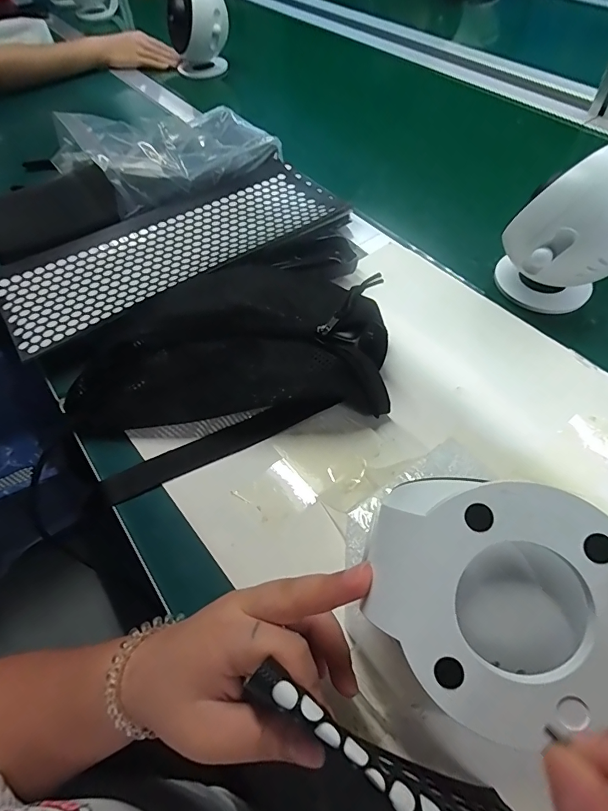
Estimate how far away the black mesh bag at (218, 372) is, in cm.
35.4
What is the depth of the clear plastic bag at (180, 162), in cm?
53.5
